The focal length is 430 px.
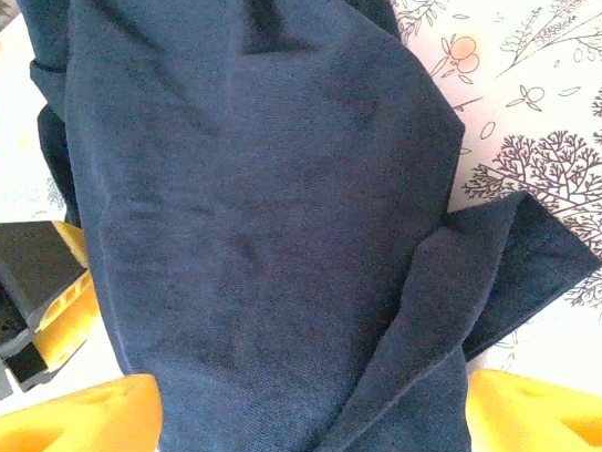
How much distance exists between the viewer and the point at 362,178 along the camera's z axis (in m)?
0.159

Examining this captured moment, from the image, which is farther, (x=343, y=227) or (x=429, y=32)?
(x=429, y=32)

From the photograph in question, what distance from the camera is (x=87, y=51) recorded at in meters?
0.222

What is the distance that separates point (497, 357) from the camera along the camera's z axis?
0.506ft

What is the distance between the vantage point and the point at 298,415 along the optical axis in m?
0.133

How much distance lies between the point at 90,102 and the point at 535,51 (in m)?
0.200

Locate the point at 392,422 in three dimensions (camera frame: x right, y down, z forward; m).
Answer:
(0.029, 0.062, 0.136)

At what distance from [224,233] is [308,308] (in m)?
0.050

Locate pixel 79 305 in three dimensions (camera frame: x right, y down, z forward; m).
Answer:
(-0.144, 0.051, 0.280)

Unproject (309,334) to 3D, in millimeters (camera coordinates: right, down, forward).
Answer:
(3, 35, 142)

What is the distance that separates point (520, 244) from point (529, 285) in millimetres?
15

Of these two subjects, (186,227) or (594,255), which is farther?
(186,227)

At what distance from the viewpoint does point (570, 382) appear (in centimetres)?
14.0

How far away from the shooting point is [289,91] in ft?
0.572

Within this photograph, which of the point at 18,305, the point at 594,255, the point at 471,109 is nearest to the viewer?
the point at 594,255

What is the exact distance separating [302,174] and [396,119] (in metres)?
0.041

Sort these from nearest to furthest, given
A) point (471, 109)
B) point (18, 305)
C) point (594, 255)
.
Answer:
point (594, 255), point (471, 109), point (18, 305)

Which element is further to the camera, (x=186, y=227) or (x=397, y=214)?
(x=186, y=227)

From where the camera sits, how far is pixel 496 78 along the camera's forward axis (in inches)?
6.54

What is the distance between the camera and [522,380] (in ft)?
0.271

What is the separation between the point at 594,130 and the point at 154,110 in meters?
0.183

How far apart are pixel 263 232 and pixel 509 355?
10.0 centimetres

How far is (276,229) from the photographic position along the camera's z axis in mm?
165
